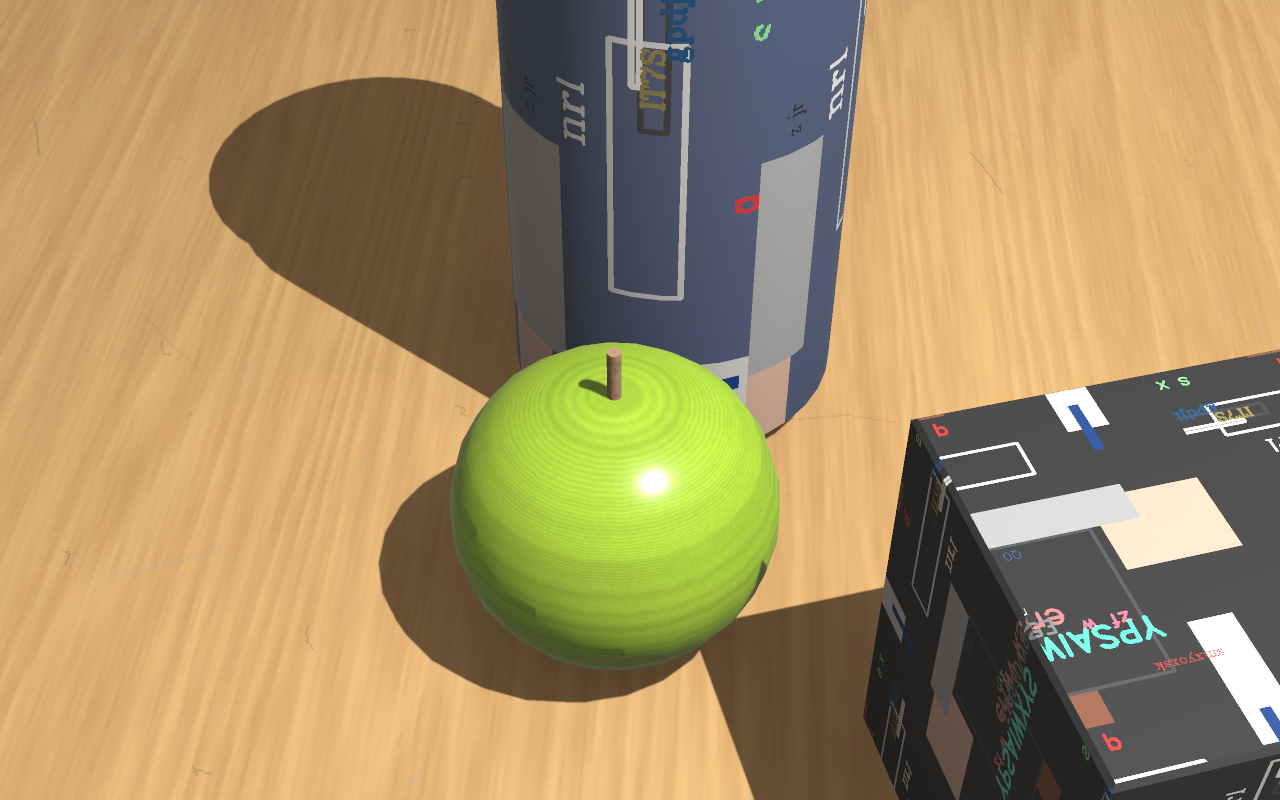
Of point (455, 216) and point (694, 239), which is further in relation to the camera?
point (455, 216)

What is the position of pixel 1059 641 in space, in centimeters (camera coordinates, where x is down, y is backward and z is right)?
(3.2, -23.0, 5.6)

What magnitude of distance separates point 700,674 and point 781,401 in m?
0.063

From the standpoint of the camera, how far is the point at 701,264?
0.320 m

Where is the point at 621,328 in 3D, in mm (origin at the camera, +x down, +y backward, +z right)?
(-14, -333, -4)

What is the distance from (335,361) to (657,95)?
0.398 feet

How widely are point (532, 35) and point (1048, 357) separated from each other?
0.149m

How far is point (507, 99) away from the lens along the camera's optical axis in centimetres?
32.2

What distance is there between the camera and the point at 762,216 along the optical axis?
316mm

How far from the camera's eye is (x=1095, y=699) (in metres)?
0.223

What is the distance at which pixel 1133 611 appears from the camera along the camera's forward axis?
0.767ft

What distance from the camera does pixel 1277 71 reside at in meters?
0.467

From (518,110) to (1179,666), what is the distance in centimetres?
15.6

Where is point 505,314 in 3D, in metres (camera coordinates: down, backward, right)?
(-0.020, -0.394, -0.031)

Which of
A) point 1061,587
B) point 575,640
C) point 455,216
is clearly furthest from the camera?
point 455,216

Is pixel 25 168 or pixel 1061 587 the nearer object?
pixel 1061 587

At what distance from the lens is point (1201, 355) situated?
0.385m

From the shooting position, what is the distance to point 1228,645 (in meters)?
0.230

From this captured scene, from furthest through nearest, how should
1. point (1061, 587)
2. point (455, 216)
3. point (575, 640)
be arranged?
point (455, 216), point (575, 640), point (1061, 587)

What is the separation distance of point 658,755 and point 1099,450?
0.101m

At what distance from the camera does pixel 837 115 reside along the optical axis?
1.034ft

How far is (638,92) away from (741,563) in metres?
0.082

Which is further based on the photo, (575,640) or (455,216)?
(455,216)
